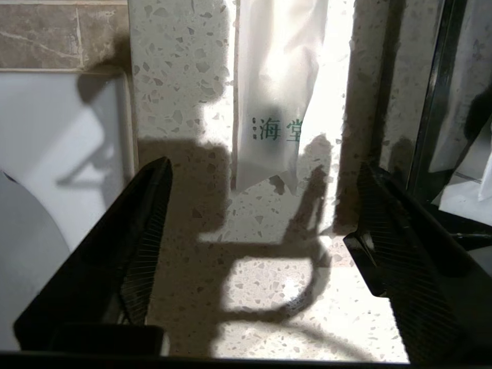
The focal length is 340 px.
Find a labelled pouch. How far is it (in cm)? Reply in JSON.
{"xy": [282, 22], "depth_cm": 14.4}
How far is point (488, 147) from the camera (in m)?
0.14
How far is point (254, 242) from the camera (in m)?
0.18
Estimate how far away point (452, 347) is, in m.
0.07
